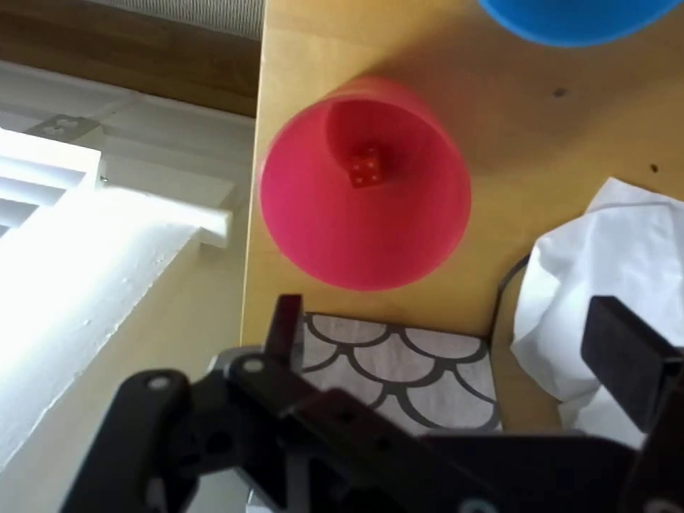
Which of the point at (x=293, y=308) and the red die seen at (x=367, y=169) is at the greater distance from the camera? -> red die seen at (x=367, y=169)
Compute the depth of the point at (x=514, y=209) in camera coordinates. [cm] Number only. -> 27.4
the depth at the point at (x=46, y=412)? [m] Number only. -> 0.363
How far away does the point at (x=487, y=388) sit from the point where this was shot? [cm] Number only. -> 27.8
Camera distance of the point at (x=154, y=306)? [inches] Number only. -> 20.5
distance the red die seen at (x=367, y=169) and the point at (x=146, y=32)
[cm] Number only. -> 95.6
